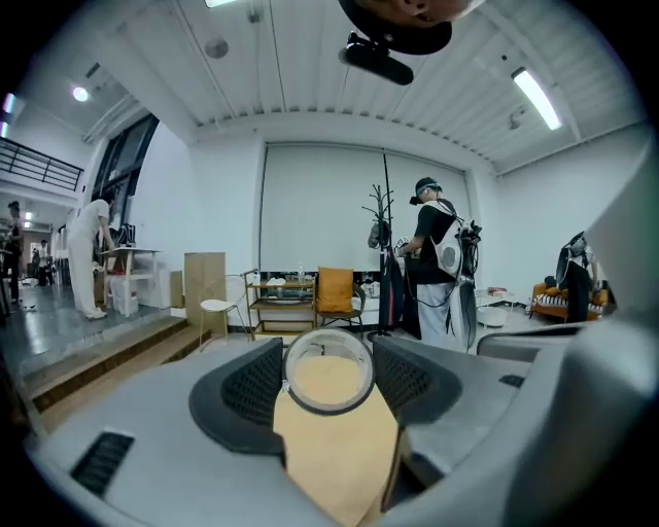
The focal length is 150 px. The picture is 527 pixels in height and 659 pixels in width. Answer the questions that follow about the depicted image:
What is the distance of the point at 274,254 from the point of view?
1869 millimetres

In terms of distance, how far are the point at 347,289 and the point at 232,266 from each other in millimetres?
1342

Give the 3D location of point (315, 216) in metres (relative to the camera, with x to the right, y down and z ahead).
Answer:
(-0.148, -0.590, 1.895)

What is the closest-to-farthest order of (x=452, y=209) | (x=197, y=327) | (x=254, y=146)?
(x=452, y=209) < (x=197, y=327) < (x=254, y=146)

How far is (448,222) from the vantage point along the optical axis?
852 mm

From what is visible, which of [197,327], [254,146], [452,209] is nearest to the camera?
[452,209]

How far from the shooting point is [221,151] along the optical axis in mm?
1571

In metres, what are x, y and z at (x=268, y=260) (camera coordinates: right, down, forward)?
(-0.737, -0.034, 1.865)

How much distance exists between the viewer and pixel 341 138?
1812 mm

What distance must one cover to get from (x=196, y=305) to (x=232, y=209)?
1.247 m

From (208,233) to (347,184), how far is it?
1.864 metres

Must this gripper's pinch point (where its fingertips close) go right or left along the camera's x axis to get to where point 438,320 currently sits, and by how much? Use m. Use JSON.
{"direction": "right", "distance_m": 0.780}

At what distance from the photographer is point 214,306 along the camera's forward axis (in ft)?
4.178

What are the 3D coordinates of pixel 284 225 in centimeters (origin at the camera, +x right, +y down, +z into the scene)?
(-53.1, -47.1, 186.8)

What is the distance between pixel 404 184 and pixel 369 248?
3.733ft

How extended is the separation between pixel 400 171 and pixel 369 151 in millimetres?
543

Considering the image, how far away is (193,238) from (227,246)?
20.39 inches

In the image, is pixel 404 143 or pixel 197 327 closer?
pixel 197 327

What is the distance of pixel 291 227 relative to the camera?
1875mm

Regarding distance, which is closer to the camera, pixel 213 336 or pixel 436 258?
pixel 436 258

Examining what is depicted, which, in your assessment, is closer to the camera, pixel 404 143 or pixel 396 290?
pixel 396 290

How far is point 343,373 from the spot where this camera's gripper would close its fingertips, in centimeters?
55.5

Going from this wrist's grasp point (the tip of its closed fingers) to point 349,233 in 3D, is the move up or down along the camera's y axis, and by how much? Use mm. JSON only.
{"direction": "up", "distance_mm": 442}

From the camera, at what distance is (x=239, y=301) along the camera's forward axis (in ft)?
5.170

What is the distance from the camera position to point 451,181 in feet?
6.909

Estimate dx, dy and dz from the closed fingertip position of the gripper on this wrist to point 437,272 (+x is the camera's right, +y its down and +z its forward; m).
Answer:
(0.734, 0.005, 0.814)

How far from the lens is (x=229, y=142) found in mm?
1575
